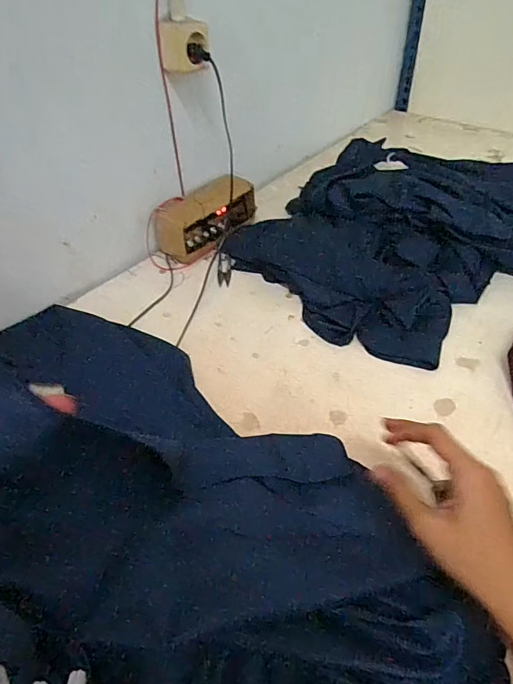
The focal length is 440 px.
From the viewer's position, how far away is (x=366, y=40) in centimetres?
103.9

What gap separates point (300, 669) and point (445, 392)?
34.7 centimetres

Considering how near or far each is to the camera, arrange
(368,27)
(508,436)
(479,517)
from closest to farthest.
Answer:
1. (479,517)
2. (508,436)
3. (368,27)

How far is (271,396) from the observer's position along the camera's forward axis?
560 millimetres

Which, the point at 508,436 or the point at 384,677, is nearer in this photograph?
the point at 384,677

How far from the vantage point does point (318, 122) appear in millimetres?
1062

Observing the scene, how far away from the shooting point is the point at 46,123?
0.585 meters

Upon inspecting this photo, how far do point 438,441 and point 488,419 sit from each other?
0.223 meters

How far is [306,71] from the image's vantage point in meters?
1.006

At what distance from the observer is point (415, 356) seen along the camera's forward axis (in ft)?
1.922

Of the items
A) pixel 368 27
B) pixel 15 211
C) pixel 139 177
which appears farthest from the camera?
pixel 368 27

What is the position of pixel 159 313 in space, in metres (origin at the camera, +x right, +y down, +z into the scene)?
(-0.147, -0.043, 0.668)

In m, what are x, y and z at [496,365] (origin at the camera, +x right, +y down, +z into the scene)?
(0.313, 0.030, 0.576)

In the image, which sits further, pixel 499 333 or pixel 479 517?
pixel 499 333

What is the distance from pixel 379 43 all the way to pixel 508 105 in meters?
0.343

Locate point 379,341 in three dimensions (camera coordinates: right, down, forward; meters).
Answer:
(0.169, -0.001, 0.608)

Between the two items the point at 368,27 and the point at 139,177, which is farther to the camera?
the point at 368,27

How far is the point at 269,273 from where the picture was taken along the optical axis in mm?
715

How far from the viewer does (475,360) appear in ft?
1.907

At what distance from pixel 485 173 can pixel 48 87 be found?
0.756 meters

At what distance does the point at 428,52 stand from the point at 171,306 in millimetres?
919

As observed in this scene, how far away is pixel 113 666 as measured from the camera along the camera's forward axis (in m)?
0.346

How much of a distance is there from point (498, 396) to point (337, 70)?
0.870m
